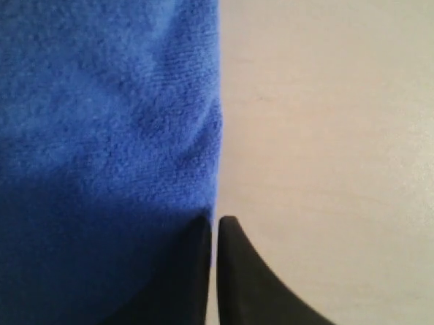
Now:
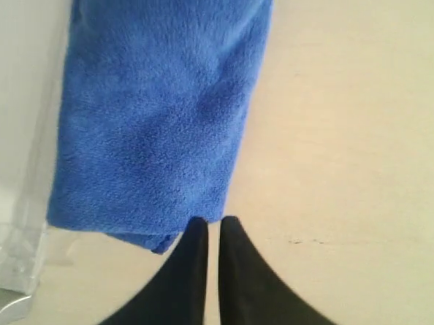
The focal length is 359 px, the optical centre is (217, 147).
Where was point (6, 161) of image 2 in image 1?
out of view
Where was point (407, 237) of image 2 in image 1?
[406, 290]
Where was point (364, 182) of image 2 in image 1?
[358, 230]
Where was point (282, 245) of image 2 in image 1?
hidden
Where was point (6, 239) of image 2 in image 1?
out of view
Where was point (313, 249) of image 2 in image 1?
hidden
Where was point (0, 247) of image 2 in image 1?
out of view
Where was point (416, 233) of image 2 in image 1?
[418, 284]
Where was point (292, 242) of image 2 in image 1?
hidden
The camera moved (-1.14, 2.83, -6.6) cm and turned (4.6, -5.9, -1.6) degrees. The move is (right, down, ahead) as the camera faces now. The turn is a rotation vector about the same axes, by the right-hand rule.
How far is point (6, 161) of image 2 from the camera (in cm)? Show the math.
Same point in image 1: out of view, so can't triangulate
Depth ≈ 18.4 cm
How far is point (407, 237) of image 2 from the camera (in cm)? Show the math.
Same point in image 1: (406, 290)
Lens distortion: small
Without the rotation = (406, 290) rotated by (-4.6, 5.9, 1.6) degrees = (460, 342)
Disparity in y = 342 − 237 = 105 px
Pixels from centre = 342 − 147 = 195 px
Depth = (focal length × move down − pixels from centre × move ahead) / disparity = (359 × 2.83 − 195 × (-6.6)) / 105 = (1015.97 − (-1287)) / 105 = 2302.97 / 105 = 21.9 cm
